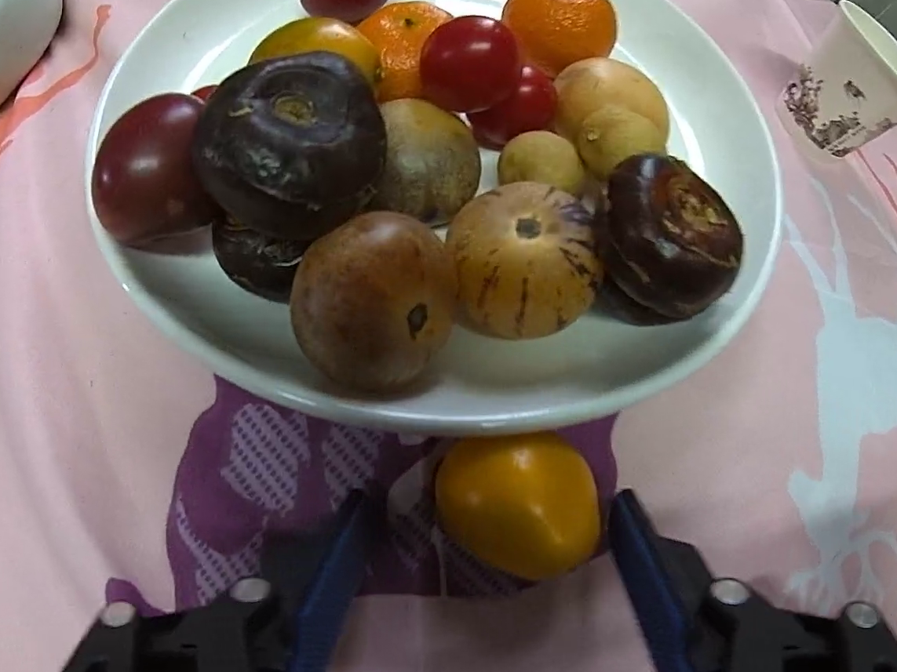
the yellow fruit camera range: 104 millimetres
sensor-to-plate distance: 129 millimetres
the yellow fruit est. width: 39 millimetres
